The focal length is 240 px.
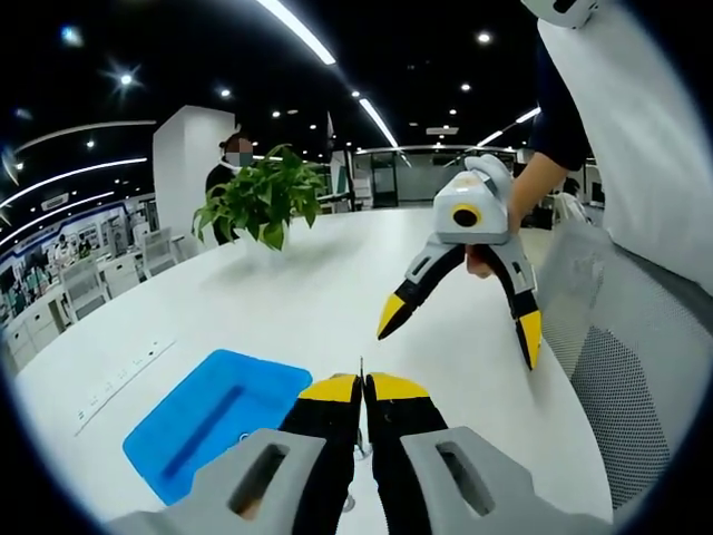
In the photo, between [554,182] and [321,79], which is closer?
[554,182]

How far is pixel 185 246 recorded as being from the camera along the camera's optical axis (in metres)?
2.298

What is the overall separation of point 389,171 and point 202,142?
13.620 feet

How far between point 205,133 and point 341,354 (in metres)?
3.603

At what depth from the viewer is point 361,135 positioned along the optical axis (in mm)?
5004

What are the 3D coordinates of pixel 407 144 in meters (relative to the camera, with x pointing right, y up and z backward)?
(1.123, 3.022, -5.132)

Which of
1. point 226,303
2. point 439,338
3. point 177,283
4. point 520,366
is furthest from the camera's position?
point 177,283

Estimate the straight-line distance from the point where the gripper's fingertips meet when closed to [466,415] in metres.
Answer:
0.129

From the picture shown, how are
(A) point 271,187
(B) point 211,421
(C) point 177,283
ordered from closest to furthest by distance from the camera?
(B) point 211,421, (A) point 271,187, (C) point 177,283

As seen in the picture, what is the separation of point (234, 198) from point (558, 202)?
19.220ft

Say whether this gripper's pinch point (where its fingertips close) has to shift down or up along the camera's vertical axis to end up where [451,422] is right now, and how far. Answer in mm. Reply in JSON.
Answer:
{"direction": "down", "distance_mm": 78}

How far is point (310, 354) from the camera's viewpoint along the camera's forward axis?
277mm

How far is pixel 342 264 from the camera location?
608 millimetres

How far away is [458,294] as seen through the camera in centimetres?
39.0

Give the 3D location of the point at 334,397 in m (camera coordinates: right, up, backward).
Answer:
(-0.011, -0.052, -0.085)

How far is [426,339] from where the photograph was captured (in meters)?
0.287

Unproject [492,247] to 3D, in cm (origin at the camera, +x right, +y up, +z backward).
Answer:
(13.0, 2.0, -20.7)

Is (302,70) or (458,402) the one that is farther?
(302,70)

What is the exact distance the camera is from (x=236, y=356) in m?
0.201

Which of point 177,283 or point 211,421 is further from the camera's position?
point 177,283

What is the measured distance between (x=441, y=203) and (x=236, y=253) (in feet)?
2.886

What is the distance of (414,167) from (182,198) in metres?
4.882

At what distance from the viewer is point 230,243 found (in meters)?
1.127

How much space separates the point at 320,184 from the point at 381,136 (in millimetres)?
5356

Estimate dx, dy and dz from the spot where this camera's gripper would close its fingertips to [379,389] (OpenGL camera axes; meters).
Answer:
(0.004, 0.007, 0.025)

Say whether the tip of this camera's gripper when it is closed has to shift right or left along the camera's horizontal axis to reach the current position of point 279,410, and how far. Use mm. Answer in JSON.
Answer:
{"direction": "left", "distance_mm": 84}

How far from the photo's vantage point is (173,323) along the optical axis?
0.347 m
